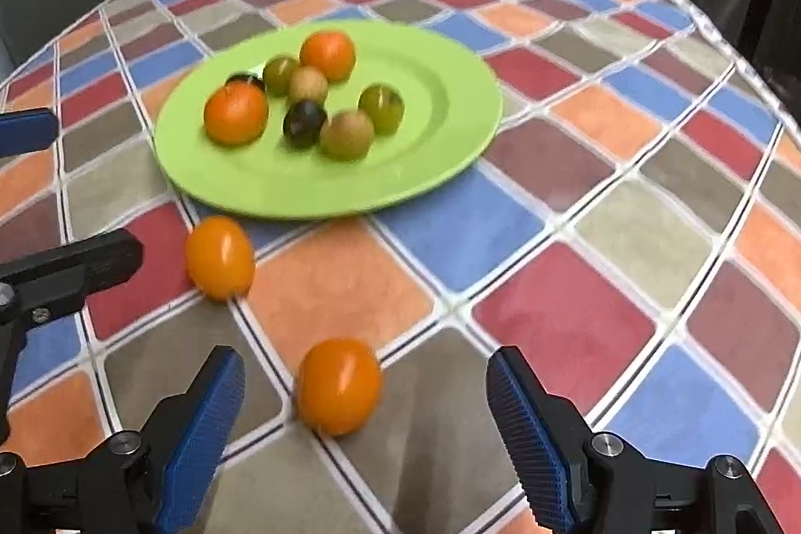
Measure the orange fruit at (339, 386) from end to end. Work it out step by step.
True span ≈ 3.0 cm
Edges: (295, 386), (381, 386)
Span in pixels = 381 − 295 = 86 px
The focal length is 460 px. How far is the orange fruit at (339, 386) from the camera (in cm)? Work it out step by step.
Depth = focal length × true span ÷ span in pixels = 460 × 3.0 ÷ 86 = 16.0 cm
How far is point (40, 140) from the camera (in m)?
0.154
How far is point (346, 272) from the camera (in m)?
0.208
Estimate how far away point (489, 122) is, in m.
0.245
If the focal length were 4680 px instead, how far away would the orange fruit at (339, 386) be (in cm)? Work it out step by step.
Depth = focal length × true span ÷ span in pixels = 4680 × 3.0 ÷ 86 = 163.3 cm
